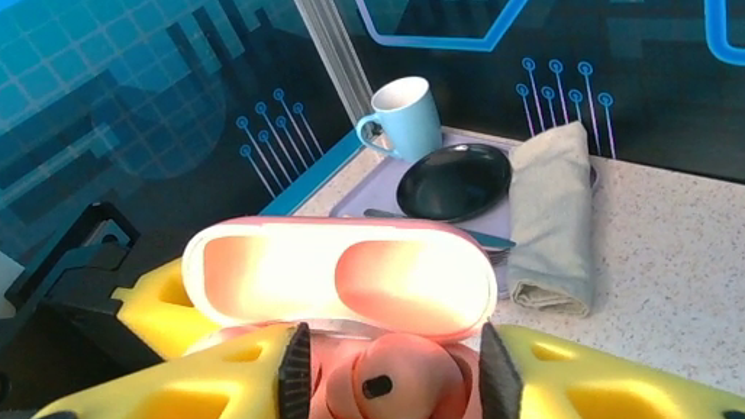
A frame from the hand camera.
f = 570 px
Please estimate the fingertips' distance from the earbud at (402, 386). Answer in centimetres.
0.7 centimetres.

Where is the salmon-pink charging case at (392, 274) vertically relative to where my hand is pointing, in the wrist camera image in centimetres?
Up by 0.5 centimetres.

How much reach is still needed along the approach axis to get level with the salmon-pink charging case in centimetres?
1.3 centimetres.

